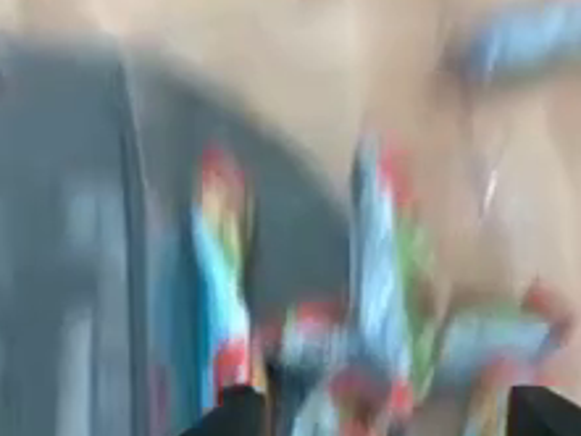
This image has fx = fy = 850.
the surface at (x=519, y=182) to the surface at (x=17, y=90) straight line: 24.6 centimetres
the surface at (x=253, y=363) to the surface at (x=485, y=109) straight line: 17.4 centimetres
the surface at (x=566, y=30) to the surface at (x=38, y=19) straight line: 26.3 centimetres
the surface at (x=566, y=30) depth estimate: 41.0 centimetres
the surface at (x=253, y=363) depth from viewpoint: 33.3 centimetres
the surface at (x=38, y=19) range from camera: 45.1 centimetres
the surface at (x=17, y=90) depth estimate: 43.0 centimetres
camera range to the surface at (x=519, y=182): 39.6 centimetres
